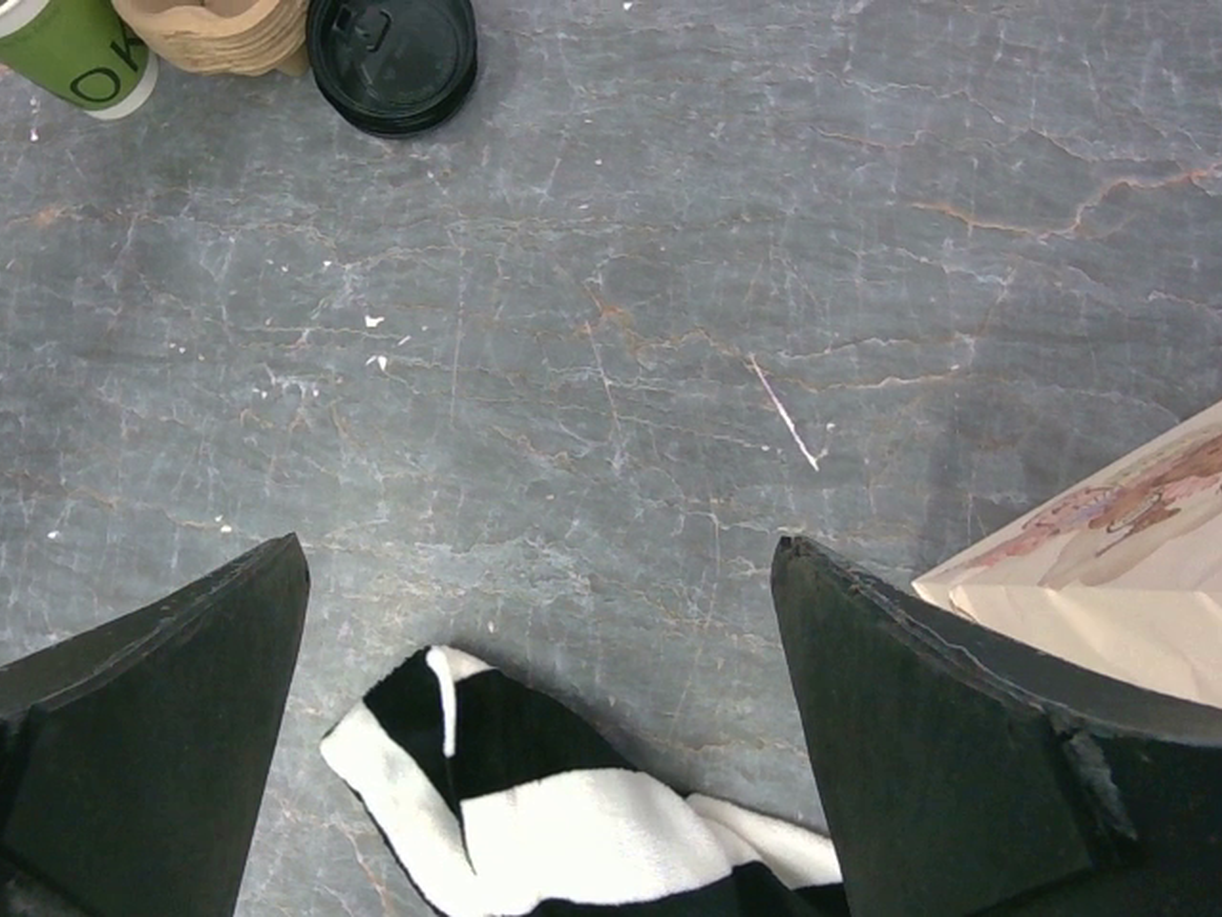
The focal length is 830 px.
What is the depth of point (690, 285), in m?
0.45
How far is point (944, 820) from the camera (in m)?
0.09
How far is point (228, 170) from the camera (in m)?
0.50
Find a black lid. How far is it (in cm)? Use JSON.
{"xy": [390, 46], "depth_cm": 45.5}
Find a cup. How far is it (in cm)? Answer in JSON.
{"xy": [63, 39], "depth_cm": 42.9}
